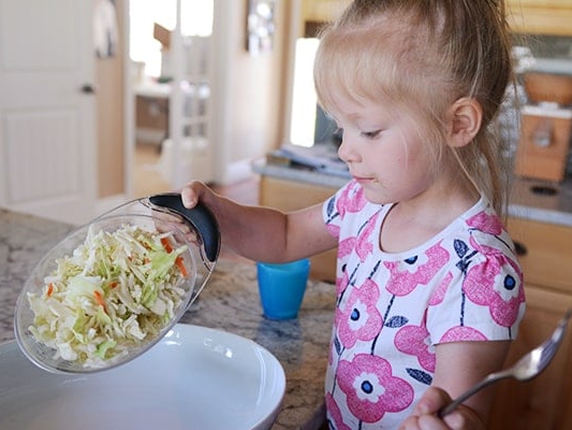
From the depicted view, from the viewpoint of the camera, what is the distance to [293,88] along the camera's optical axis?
604 centimetres

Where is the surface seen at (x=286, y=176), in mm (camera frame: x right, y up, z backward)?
(0, 119, -2086)

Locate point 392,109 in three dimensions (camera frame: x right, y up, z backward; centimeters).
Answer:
(12, 12, -73)

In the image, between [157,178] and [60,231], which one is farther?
[157,178]

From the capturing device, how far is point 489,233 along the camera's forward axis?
2.57 ft

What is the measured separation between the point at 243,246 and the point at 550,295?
3.50 feet

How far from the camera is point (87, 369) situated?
0.67 m

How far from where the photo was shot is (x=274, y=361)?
2.51 feet

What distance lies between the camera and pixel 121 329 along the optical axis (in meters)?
0.70

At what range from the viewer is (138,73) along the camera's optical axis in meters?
7.64

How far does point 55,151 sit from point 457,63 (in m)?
3.55

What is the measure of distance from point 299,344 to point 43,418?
364 millimetres

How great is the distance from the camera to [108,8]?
4275 millimetres

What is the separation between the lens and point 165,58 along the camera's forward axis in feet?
24.9

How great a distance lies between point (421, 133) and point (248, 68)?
5423mm

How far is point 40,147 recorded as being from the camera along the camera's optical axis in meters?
3.84

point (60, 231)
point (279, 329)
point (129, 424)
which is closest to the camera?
point (129, 424)

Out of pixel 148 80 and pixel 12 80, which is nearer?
pixel 12 80

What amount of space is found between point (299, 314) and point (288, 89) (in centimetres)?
566

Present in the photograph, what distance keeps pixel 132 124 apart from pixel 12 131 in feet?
3.74

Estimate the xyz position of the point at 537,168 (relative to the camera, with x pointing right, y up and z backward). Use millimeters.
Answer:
(797, 148, -2121)

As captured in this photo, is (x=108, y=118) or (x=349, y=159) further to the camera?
(x=108, y=118)

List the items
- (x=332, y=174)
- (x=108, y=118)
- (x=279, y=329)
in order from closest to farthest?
1. (x=279, y=329)
2. (x=332, y=174)
3. (x=108, y=118)
